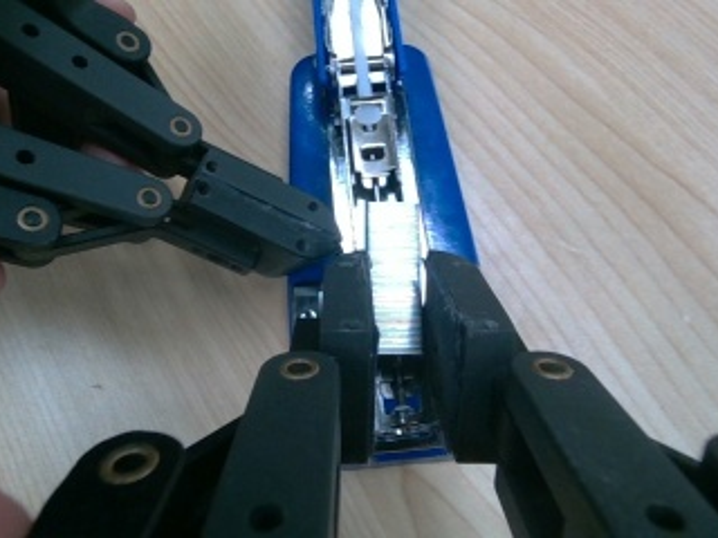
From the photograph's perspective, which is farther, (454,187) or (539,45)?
(539,45)

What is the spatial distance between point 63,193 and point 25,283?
83 mm

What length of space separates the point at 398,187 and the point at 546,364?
71 millimetres

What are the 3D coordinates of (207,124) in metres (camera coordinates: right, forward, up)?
(-0.054, 0.174, 0.052)

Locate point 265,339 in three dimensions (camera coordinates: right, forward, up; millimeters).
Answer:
(-28, 149, -22)

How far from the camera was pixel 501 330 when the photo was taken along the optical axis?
70mm

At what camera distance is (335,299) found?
0.081m

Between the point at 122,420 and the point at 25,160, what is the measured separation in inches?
3.23

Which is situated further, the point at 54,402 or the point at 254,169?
the point at 54,402

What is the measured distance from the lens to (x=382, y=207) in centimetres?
9.8

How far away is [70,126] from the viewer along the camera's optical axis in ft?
0.379

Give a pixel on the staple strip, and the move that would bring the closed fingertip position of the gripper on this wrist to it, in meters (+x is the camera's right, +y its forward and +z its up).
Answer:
[398,270], offset (-0.001, -0.017, 0.006)

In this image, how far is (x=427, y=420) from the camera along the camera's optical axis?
0.103m

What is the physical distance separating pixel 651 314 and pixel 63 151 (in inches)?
6.27

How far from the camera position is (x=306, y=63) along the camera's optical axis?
0.167 meters

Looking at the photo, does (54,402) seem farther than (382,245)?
Yes

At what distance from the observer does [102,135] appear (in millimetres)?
116

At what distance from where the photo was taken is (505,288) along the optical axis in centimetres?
15.0
